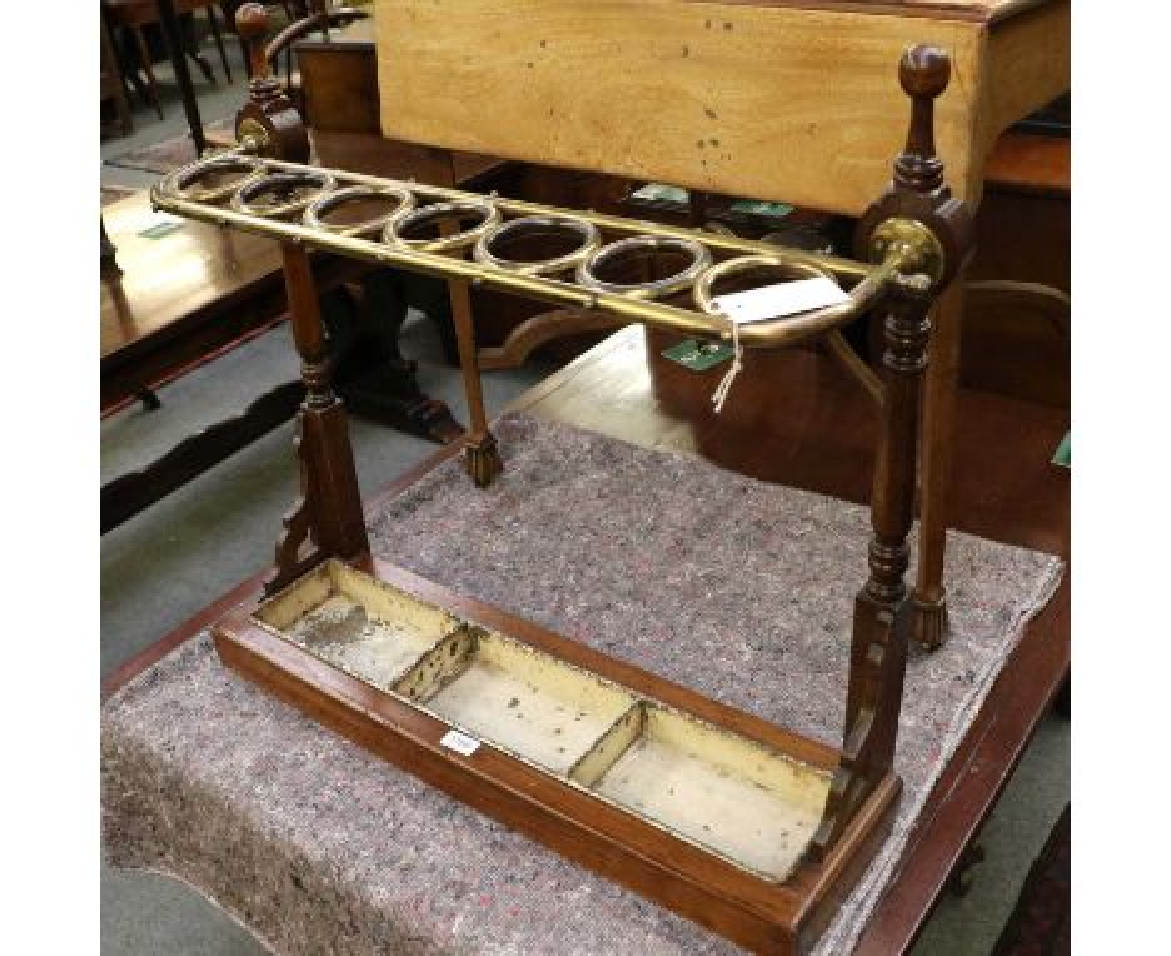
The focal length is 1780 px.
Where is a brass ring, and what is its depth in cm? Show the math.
Location: (749, 269)
Endpoints: (696, 286), (831, 274)
Size in the image = √((831 - 696)² + (286 - 274)²) = 136 px
Real size ≈ 10.9 cm
Distance from the camera = focal length × real size / size in the image = 1780 × 10.9 / 136 = 142.7 cm
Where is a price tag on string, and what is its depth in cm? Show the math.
Location: (764, 311)
Endpoints: (711, 394), (821, 276)
Size in the image = √((821 - 711)² + (394 - 276)²) = 161 px
Real size ≈ 12.1 cm
Distance from the camera = focal length × real size / size in the image = 1780 × 12.1 / 161 = 133.8 cm
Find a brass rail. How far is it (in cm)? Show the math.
Location: (541, 284)
Endpoints: (151, 193), (871, 306)
Size in the image = √((871 - 151)² + (306 - 193)²) = 729 px
Real size ≈ 55.8 cm
Distance from the camera = focal length × real size / size in the image = 1780 × 55.8 / 729 = 136.2 cm
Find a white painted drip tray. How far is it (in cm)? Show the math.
Location: (561, 717)
Endpoints: (276, 596), (811, 832)
Size in the image = √((811 - 276)² + (832 - 596)²) = 585 px
Real size ≈ 57.1 cm
Distance from the camera = focal length × real size / size in the image = 1780 × 57.1 / 585 = 173.7 cm
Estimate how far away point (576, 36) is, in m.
1.95
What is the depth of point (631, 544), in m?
2.14
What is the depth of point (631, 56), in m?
1.90
